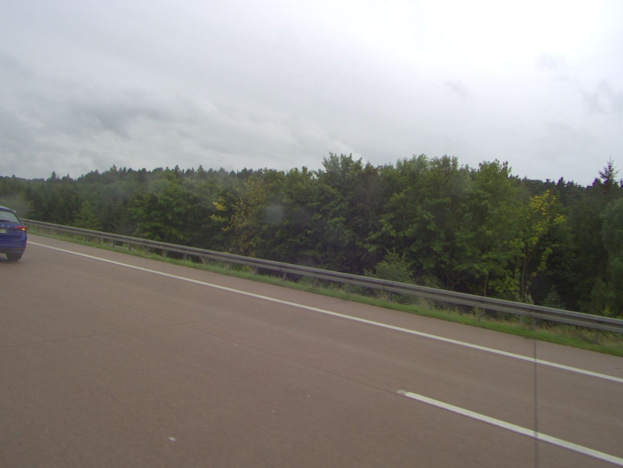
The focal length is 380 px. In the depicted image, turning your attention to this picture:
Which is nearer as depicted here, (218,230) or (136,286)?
(136,286)

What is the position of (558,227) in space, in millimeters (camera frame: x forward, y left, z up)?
(42360, -26795, 638)

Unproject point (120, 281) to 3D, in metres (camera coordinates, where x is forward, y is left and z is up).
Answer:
(9.53, 4.82, -1.14)

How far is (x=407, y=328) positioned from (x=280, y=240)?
143 ft

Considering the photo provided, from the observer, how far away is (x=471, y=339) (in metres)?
8.30

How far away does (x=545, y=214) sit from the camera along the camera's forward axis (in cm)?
3389

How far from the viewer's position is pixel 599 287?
3104 centimetres

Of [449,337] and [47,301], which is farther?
[449,337]

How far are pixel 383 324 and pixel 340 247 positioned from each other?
35241mm

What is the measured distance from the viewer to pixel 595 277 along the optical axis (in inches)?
1400

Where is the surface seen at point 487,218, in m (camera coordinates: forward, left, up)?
(34.20, -15.43, 1.33)

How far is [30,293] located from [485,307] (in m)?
10.7

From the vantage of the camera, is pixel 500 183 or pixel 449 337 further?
pixel 500 183

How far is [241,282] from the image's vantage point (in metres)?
12.7

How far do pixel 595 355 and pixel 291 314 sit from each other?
6.69m

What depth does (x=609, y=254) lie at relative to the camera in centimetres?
3427

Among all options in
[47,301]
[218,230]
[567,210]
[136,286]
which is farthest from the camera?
[218,230]

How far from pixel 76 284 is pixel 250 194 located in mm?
48054

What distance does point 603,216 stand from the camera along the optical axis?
33.2 meters

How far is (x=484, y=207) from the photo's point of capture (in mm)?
38179

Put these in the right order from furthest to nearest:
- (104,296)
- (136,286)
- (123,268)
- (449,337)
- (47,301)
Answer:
(123,268) → (136,286) → (449,337) → (104,296) → (47,301)

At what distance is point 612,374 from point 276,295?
7.49m

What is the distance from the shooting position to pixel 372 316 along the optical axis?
926 cm
